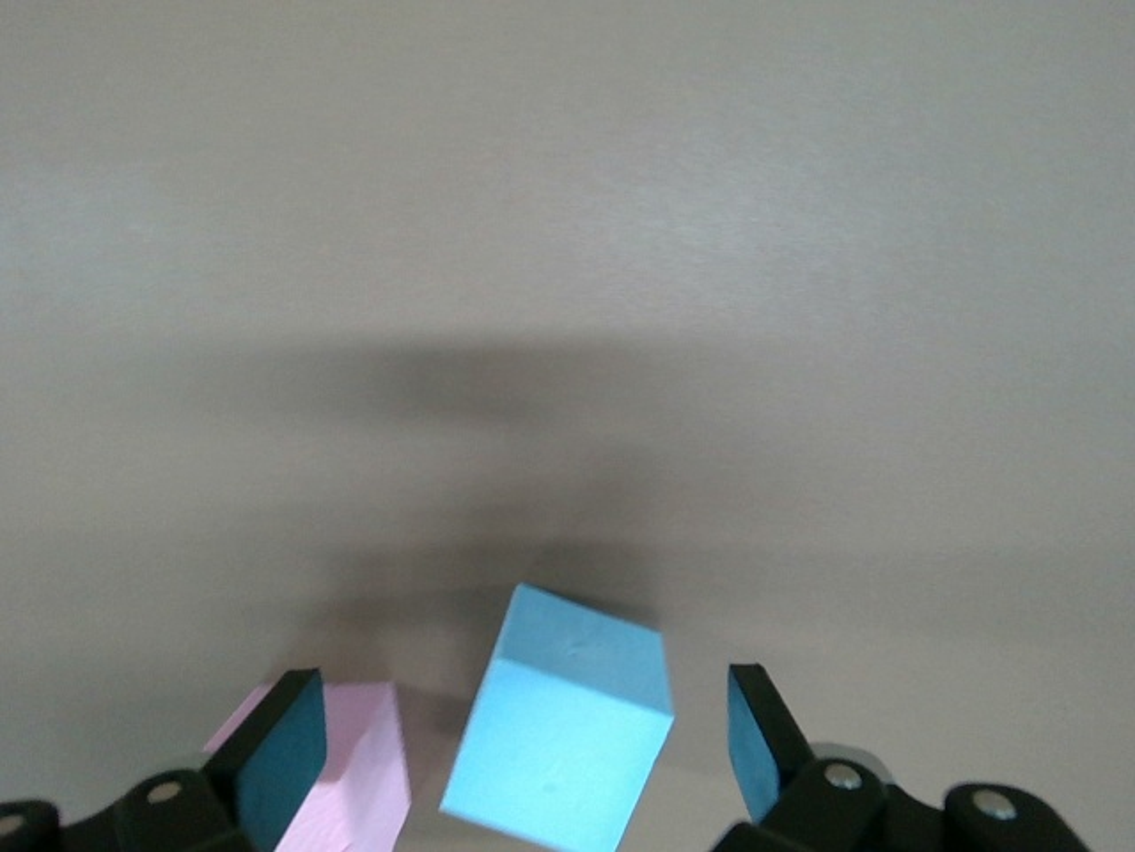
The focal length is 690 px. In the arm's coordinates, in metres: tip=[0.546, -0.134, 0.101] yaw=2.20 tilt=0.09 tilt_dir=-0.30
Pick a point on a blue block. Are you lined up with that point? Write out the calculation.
Blue block: at (573, 710)
Going straight down, the gripper lands at: (560, 538)
Gap right in the image ≈ 0.007 m
Gap up in the image ≈ -0.041 m
Image right, in the arm's axes = (cos(yaw), sin(yaw)) = (cos(2.20), sin(2.20)) = (-0.589, 0.808)
Image up, in the arm's axes = (-sin(yaw), cos(yaw)) = (-0.808, -0.589)
Move = gap right × image right + gap up × image up = 0.007 × (-0.589, 0.808) + (-0.041) × (-0.808, -0.589) = (0.029, 0.030) m
Target = tip + move = (0.546, -0.134) + (0.029, 0.030) = (0.575, -0.104) m
Length of the move = √(0.029² + 0.030²) = 0.042 m
Lined up (within 0.02 m)? 0.042 ≥ 0.02, so no
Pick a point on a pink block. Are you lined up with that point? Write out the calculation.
Pink block: at (357, 806)
Going straight down, the gripper lands at: (560, 538)
Gap right in the image ≈ -0.071 m
Gap up in the image ≈ -0.088 m
Image right, in the arm's axes = (cos(yaw), sin(yaw)) = (cos(2.20), sin(2.20)) = (-0.589, 0.808)
Image up, in the arm's axes = (-sin(yaw), cos(yaw)) = (-0.808, -0.589)
Move = gap right × image right + gap up × image up = -0.071 × (-0.589, 0.808) + (-0.088) × (-0.808, -0.589) = (0.113, -0.006) m
Target = tip + move = (0.546, -0.134) + (0.113, -0.006) = (0.659, -0.140) m
Length of the move = √(0.113² + (-0.006)²) = 0.113 m
Lined up (within 0.02 m)? 0.113 ≥ 0.02, so no
